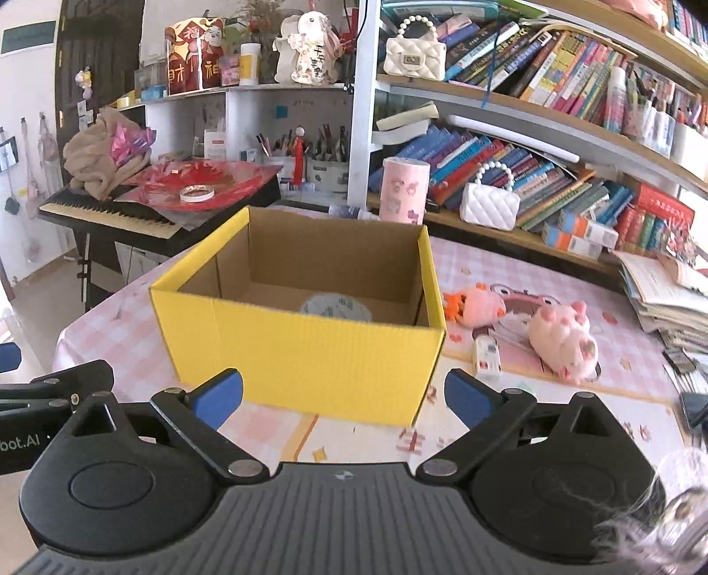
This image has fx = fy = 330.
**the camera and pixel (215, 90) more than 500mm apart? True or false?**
true

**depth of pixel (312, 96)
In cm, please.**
91.1cm from the camera.

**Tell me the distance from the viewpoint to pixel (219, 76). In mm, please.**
It's about 774mm away.

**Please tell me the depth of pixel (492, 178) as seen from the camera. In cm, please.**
It's about 63.1cm away.

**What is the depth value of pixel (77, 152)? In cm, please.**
I'd estimate 79.7cm.

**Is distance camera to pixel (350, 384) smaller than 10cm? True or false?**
false

